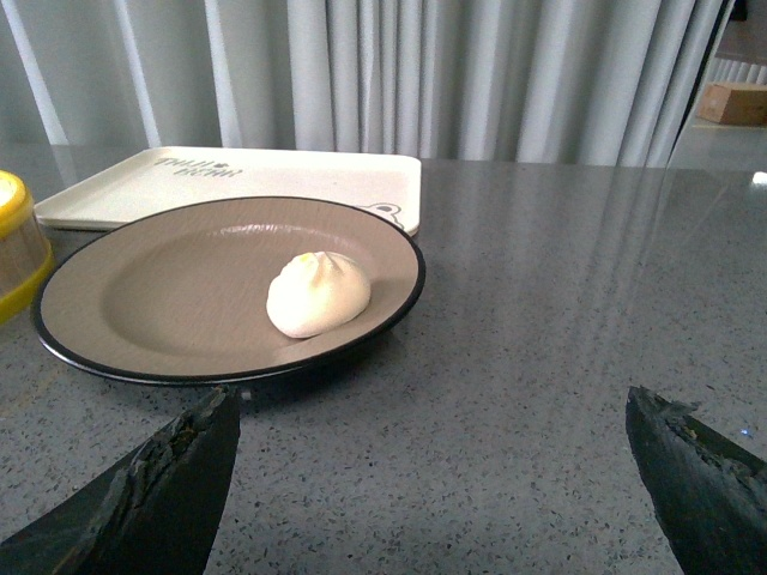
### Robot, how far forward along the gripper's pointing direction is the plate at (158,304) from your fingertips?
Estimated 18.0 cm.

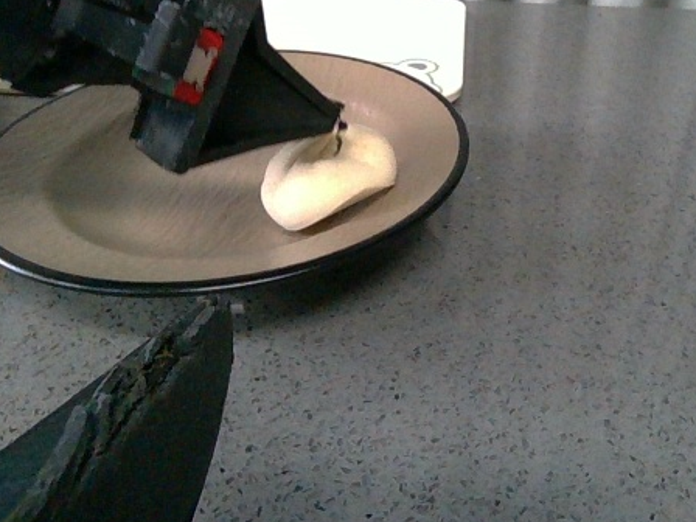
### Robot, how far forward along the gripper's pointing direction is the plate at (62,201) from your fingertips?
Estimated 15.2 cm.

